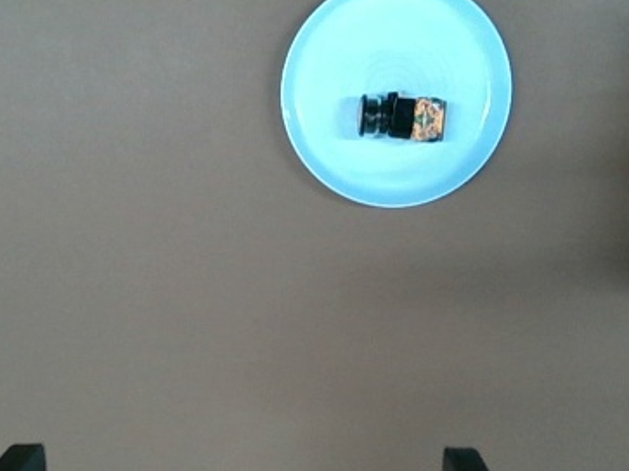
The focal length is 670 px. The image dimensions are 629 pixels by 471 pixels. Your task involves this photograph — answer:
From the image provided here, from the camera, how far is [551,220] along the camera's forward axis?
586 mm

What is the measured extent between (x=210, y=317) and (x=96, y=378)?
12.5 centimetres

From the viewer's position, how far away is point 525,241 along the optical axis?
59.0 centimetres

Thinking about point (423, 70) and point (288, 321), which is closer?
point (423, 70)

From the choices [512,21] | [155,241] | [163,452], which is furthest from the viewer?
[163,452]

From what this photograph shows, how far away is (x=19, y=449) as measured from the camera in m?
0.145

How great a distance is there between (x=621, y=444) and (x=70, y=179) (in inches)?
21.79

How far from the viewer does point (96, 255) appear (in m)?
0.594

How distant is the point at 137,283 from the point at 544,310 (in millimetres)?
363

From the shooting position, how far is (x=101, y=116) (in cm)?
56.9

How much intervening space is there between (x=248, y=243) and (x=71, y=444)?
0.860 ft

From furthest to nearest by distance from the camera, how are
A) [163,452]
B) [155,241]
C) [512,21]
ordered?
[163,452] > [155,241] > [512,21]

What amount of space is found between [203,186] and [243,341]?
0.479 ft

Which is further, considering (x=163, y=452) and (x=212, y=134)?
(x=163, y=452)

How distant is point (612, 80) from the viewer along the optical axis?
0.563 m

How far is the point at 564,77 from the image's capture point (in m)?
0.563

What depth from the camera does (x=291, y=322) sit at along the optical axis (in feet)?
1.986

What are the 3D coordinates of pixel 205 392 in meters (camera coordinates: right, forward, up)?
(-0.102, 0.619, -0.145)

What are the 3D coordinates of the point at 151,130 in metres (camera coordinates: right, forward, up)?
(-0.141, 0.572, 0.090)

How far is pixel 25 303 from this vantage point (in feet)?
1.979

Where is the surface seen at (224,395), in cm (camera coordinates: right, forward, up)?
(-8.4, 61.9, -14.8)

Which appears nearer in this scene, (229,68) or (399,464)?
(229,68)

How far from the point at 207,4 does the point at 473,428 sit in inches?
17.49
